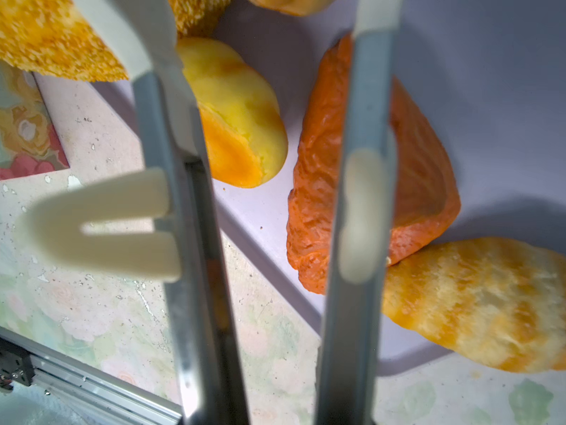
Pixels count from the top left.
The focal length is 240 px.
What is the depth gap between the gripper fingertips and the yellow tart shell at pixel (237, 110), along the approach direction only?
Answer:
About 50 millimetres, forward only.
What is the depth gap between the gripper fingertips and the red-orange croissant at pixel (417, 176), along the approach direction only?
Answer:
About 48 millimetres, forward only.
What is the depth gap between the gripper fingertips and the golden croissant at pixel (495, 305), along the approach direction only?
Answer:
About 27 millimetres, forward only.
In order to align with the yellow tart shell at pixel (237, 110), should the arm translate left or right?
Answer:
Left, judging by the image.
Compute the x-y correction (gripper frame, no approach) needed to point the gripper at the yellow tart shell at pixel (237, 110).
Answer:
The in-plane displacement from the gripper axis to the yellow tart shell at pixel (237, 110) amounts to 12 millimetres to the left and 82 millimetres up.
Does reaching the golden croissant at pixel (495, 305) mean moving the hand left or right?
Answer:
Should be right.
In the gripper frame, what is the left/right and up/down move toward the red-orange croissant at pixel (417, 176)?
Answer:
Move the gripper 71 millimetres to the right and 55 millimetres up.
